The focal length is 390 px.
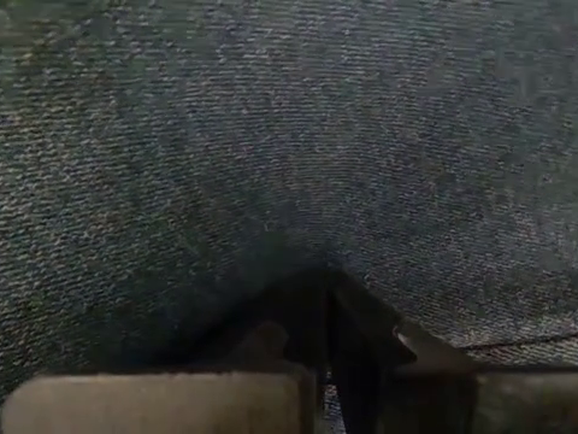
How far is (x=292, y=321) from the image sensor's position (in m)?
0.074

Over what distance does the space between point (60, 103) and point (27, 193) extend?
2.1cm

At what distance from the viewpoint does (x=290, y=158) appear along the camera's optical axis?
0.316 feet

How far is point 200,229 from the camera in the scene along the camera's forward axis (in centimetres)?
9.2

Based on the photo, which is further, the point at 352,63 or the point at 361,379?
the point at 352,63

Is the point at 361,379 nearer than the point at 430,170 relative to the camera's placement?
Yes

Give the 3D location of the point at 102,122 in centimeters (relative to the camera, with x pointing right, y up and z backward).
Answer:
(-4.1, 2.1, -8.5)

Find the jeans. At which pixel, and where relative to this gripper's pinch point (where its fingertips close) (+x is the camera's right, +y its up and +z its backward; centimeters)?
(295, 261), offset (-0.8, 0.9, 1.1)

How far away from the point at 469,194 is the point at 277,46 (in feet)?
0.212

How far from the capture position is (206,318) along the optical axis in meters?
0.094

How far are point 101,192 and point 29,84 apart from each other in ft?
0.085

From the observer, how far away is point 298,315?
3.00 inches

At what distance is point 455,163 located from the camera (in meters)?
0.107

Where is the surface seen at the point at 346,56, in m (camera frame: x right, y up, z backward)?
(0.014, 0.040, -0.097)

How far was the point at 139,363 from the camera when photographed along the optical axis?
0.299 feet

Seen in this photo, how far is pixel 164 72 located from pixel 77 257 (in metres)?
0.045

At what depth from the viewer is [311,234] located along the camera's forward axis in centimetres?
9.9
